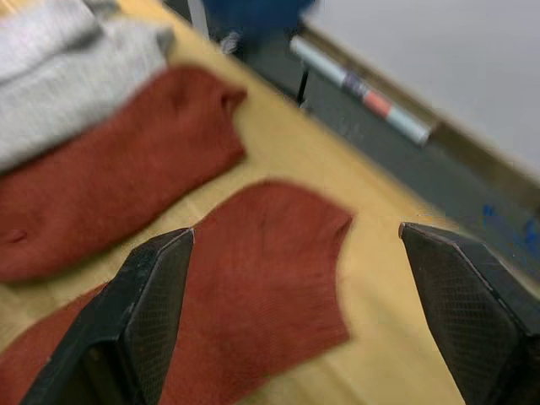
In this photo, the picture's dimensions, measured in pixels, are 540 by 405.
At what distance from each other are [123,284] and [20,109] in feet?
0.715

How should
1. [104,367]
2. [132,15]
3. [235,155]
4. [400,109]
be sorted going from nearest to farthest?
[104,367], [235,155], [132,15], [400,109]

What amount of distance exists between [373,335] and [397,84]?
101.4cm

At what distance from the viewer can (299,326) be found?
165 millimetres

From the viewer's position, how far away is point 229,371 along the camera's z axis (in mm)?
153

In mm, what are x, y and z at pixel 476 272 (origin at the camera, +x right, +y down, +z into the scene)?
(43, 15, 68)

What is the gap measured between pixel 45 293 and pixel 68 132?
0.101m

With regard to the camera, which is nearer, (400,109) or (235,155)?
(235,155)

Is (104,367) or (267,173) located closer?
(104,367)

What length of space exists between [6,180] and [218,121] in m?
0.131

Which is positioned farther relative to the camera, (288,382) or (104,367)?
(288,382)

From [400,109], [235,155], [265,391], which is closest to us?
[265,391]

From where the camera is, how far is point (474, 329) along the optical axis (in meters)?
0.068

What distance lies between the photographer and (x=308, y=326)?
16.5cm

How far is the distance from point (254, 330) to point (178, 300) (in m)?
0.084

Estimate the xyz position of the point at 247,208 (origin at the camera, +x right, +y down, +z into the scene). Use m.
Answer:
(-0.014, 0.004, 0.197)

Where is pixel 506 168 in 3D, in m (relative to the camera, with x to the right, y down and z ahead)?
(0.643, -0.091, 0.894)

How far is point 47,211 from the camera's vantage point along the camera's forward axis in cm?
18.5

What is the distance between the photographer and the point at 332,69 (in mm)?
1152

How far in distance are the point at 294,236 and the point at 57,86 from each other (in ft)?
0.661

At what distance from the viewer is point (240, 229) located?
191mm

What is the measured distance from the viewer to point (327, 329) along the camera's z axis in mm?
165

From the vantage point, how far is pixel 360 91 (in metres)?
1.114
